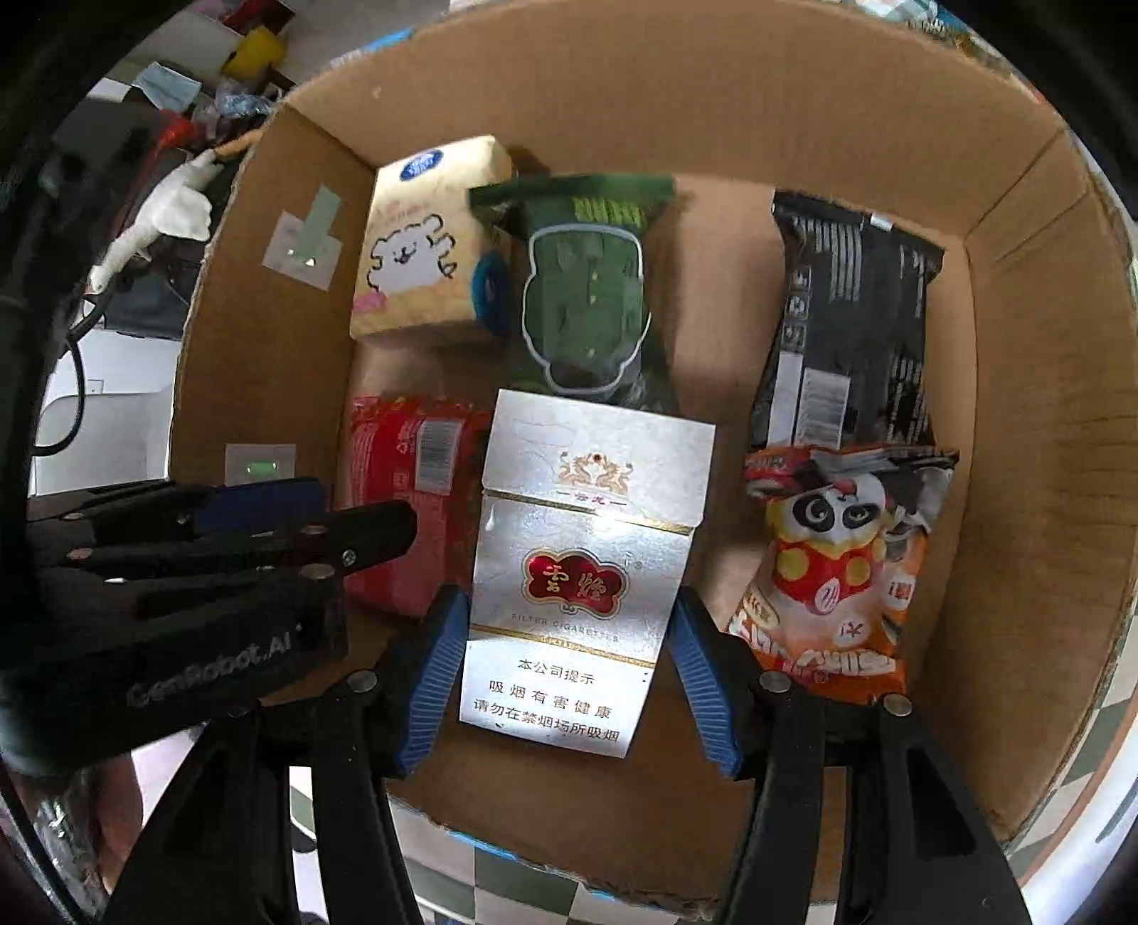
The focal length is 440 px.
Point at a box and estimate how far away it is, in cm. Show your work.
Location: (594, 496)
Edge pixels: (476, 557), (675, 592)
Apparent size = √((675 − 476)² + (592 − 557)²) = 202 px
Physical size ≈ 5.5 cm
Distance = focal length × physical size ÷ apparent size = 440 × 5.5 ÷ 202 = 12.0 cm
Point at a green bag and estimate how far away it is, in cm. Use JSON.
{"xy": [582, 341], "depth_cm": 14.8}
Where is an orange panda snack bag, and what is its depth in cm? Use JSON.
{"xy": [823, 608], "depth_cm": 12.4}
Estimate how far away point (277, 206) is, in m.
0.148
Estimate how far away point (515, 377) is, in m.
0.155
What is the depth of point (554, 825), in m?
0.094
